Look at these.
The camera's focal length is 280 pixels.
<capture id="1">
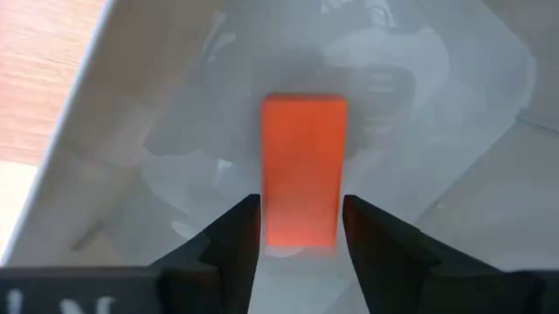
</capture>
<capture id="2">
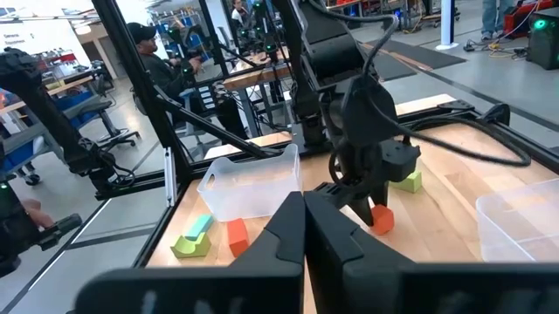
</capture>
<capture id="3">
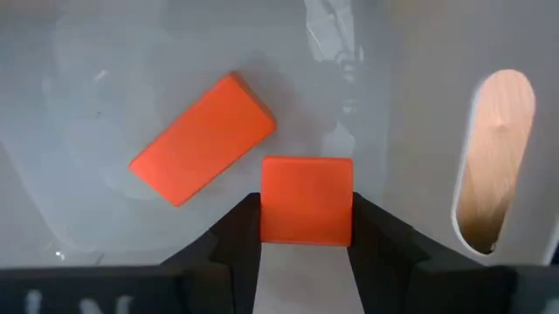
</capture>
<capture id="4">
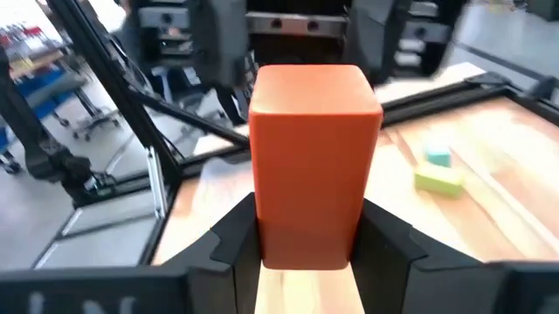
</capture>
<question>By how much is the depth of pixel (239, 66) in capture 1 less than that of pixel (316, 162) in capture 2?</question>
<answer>55.7 centimetres</answer>
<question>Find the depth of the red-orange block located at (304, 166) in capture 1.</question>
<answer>approx. 9.6 centimetres</answer>
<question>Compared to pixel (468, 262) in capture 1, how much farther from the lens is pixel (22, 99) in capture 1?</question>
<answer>approx. 6.0 centimetres</answer>
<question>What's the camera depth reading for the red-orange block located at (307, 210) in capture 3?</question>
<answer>approx. 9.1 centimetres</answer>
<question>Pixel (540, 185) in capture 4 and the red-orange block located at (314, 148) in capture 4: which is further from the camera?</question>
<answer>pixel (540, 185) in capture 4</answer>
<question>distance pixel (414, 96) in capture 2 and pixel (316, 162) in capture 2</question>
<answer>approx. 284.6 centimetres</answer>
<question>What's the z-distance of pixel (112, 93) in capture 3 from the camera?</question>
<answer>approx. 12.6 centimetres</answer>
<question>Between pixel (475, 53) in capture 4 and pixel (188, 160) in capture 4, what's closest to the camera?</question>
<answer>pixel (188, 160) in capture 4</answer>
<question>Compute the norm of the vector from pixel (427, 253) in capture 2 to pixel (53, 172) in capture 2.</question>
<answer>approx. 462.4 centimetres</answer>
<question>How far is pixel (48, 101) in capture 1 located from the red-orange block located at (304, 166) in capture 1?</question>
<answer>approx. 11.1 centimetres</answer>
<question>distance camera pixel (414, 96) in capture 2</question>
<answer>approx. 306.2 centimetres</answer>
